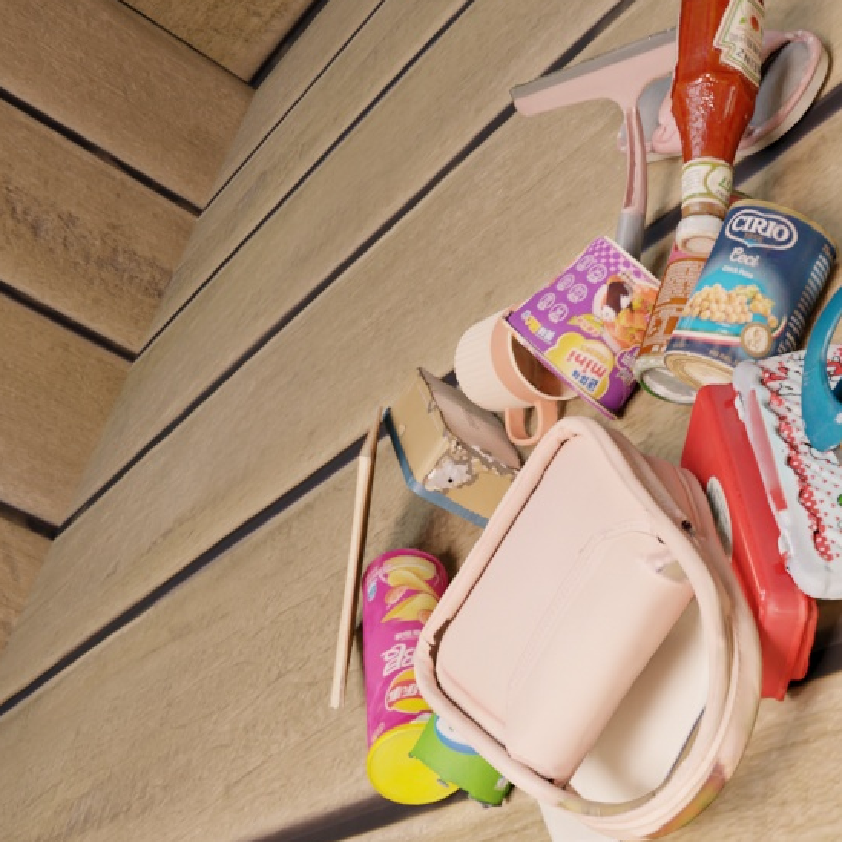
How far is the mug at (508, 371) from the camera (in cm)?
112.8
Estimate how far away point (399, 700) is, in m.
0.999
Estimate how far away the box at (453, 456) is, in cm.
116.2
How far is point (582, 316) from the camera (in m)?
0.969
